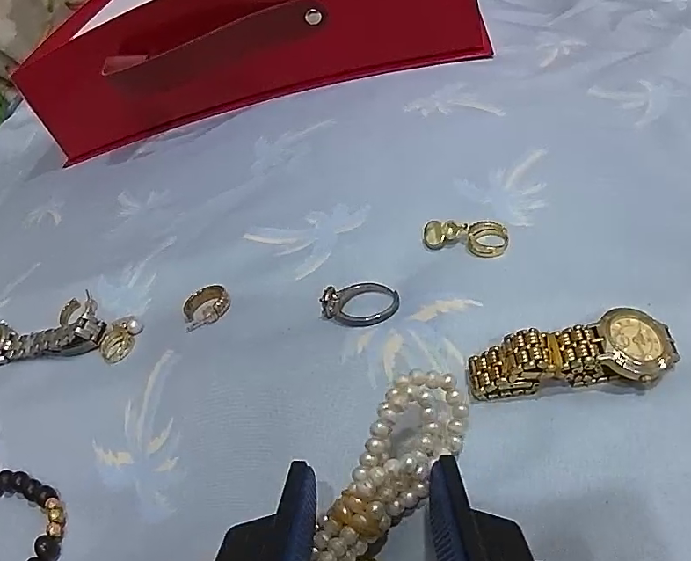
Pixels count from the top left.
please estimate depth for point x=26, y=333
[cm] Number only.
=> 22.3
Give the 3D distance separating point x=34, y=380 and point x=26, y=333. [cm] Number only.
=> 3.7
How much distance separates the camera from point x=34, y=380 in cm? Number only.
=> 19.7
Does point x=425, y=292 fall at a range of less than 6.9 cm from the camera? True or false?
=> False
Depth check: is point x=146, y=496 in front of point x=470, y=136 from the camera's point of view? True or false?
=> True
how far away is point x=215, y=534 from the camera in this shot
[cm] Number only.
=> 12.8
